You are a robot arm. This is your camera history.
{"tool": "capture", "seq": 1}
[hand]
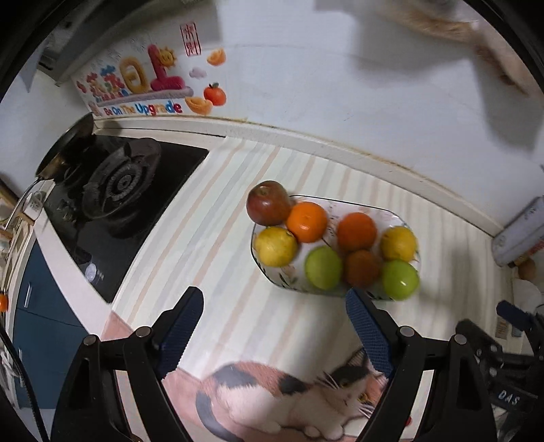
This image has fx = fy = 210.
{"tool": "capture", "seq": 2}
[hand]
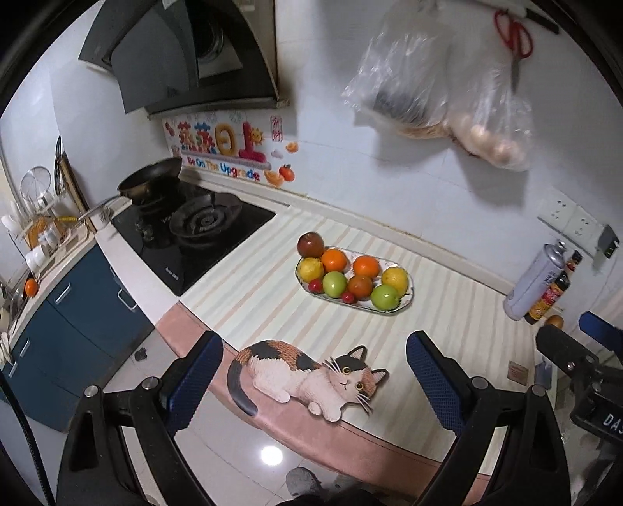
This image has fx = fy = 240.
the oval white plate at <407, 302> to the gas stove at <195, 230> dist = 628mm.
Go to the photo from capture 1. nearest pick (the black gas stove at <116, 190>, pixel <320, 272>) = Pixel <320, 272>.
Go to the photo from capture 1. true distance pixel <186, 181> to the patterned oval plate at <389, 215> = 407mm.
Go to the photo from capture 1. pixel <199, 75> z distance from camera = 340mm.
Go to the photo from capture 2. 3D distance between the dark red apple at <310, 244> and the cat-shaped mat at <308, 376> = 286mm.
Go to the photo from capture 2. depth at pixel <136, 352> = 1143mm.
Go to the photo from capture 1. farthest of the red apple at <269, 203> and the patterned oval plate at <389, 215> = The patterned oval plate.
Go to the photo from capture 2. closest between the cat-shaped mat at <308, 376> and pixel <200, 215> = The cat-shaped mat at <308, 376>.
